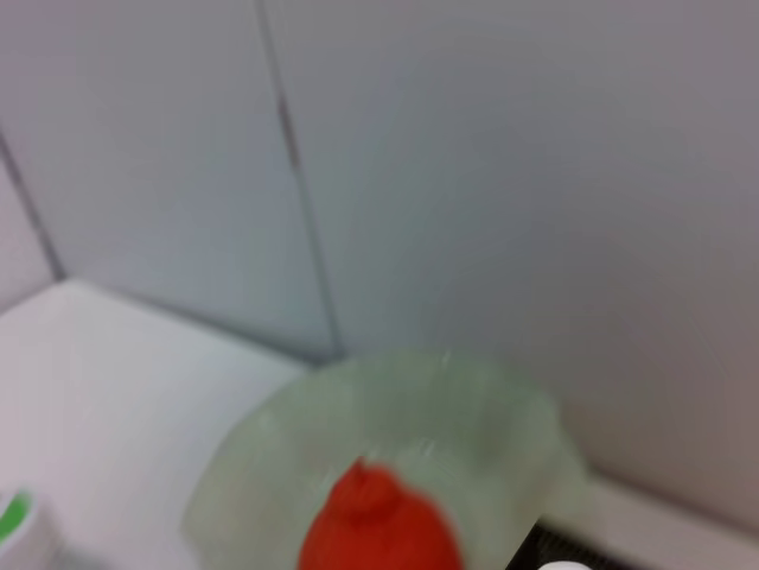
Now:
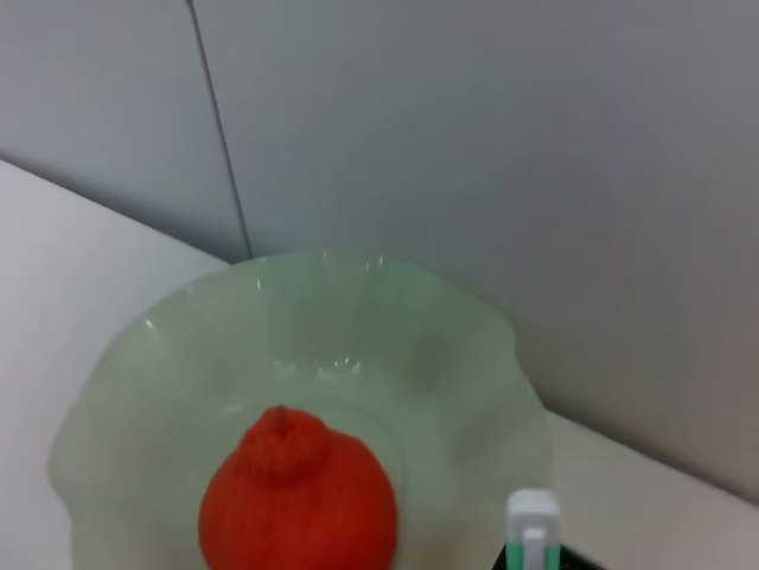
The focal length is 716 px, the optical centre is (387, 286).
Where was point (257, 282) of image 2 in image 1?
[346, 381]
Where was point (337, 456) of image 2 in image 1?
[405, 501]
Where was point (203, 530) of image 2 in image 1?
[302, 569]
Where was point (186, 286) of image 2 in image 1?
[290, 386]
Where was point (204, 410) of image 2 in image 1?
[304, 486]
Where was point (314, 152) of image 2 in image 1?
[388, 278]
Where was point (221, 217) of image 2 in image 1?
[318, 341]
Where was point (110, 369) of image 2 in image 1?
[233, 448]
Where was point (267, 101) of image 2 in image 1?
[350, 242]
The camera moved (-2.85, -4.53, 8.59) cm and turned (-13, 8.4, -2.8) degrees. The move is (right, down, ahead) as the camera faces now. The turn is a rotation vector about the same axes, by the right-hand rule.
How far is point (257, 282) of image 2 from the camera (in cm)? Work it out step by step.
Same point in image 1: (346, 381)
Lens distortion: small
Without the rotation = (346, 381) rotated by (13, -8.4, 2.8) degrees = (238, 213)
Disparity in y = 213 - 282 = -69 px
Pixels from centre = 213 - 286 = -73 px
Depth = (focal length * move down - pixels from centre * move ahead) / disparity = (716 * (-4.53) - (-73) * 8.59) / (-69) = (-3243.48 - (-627.07)) / (-69) = -2616.41 / (-69) = 37.9 cm
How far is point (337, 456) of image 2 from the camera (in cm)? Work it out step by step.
Same point in image 1: (405, 501)
Lens distortion: small
Without the rotation = (405, 501) rotated by (13, -8.4, 2.8) degrees = (294, 331)
Disparity in y = 331 - 456 = -125 px
Pixels from centre = 331 - 286 = 45 px
Depth = (focal length * move down - pixels from centre * move ahead) / disparity = (716 * (-4.53) - 45 * 8.59) / (-125) = (-3243.48 - 386.55) / (-125) = -3630.03 / (-125) = 29.0 cm
